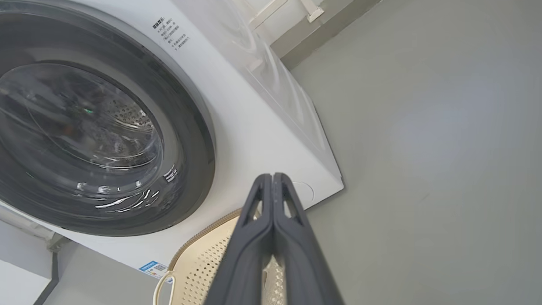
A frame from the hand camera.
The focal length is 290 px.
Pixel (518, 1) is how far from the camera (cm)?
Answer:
59.9
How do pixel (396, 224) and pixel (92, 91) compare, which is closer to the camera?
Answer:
pixel (92, 91)
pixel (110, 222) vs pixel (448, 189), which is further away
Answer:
pixel (110, 222)
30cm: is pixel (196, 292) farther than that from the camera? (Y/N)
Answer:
Y
